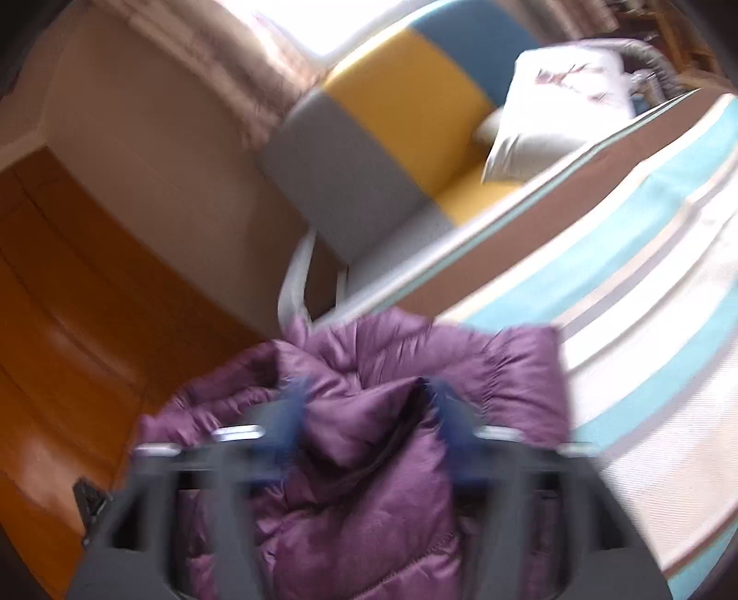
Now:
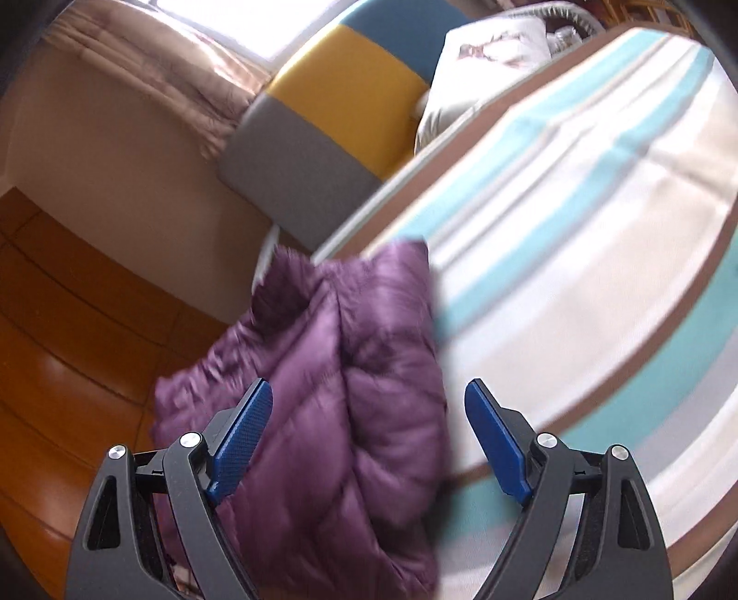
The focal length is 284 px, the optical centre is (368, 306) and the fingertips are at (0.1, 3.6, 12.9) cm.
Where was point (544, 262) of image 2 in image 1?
[698, 390]
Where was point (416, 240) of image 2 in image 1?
[554, 329]
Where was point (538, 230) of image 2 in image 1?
[691, 344]
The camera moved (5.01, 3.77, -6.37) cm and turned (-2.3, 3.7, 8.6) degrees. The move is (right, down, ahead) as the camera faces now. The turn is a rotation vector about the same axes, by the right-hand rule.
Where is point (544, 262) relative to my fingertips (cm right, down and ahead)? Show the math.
Match in image 1: (698, 390)
Lens distortion: too large to triangulate
Depth by eye ≈ 12.7 cm
Right of the camera ≈ 9.2 cm
Down from the camera ≈ -2.3 cm
Offset = (right, down, depth) - fingertips = (9.2, -2.3, 12.7) - (0.1, 3.6, 12.9) = (9.1, -5.9, -0.2) cm
Would closing now pinch that exact spot? no
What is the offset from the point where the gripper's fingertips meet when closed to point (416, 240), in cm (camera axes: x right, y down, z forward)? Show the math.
Match in image 1: (554, 329)
Lens distortion: too large to triangulate
Depth by eye ≈ 18.6 cm
Right of the camera ≈ 3.2 cm
Down from the camera ≈ -4.5 cm
Offset = (right, down, depth) - fingertips = (3.2, -4.5, 18.6) - (0.1, 3.6, 12.9) = (3.1, -8.1, 5.7) cm
Would closing now pinch that exact spot? no
